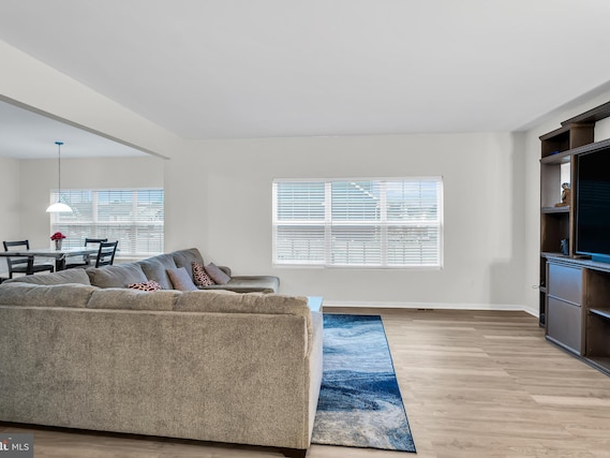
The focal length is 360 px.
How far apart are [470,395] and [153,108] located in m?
4.08

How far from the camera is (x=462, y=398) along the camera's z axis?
2.60m

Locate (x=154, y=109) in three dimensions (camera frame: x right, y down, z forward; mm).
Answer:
(-1685, -1336, 4061)

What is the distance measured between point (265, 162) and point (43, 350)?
3911mm

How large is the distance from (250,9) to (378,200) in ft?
11.9

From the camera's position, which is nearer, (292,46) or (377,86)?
(292,46)

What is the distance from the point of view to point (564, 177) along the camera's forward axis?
4.35 meters

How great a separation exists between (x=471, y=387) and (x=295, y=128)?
3566mm

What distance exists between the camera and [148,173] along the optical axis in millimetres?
6922

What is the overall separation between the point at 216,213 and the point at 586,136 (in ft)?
15.3

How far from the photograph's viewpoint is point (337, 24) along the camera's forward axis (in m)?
2.27

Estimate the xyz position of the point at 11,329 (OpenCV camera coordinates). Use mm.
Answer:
(-1688, 579, 2073)

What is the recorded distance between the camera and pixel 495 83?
3279mm

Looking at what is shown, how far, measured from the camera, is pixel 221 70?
9.73 ft

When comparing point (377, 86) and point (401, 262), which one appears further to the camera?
point (401, 262)

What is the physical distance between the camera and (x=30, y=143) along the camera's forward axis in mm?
5736

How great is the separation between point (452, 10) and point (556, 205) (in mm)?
2937

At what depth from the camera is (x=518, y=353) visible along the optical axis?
3508 mm

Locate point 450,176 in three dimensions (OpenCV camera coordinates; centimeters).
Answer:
(207, -75, 518)

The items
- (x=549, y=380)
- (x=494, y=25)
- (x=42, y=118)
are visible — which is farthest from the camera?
(x=42, y=118)

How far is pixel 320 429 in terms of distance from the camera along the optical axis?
86.6 inches

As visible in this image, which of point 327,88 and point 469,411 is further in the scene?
point 327,88

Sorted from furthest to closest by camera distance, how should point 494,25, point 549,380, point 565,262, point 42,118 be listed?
point 42,118, point 565,262, point 549,380, point 494,25
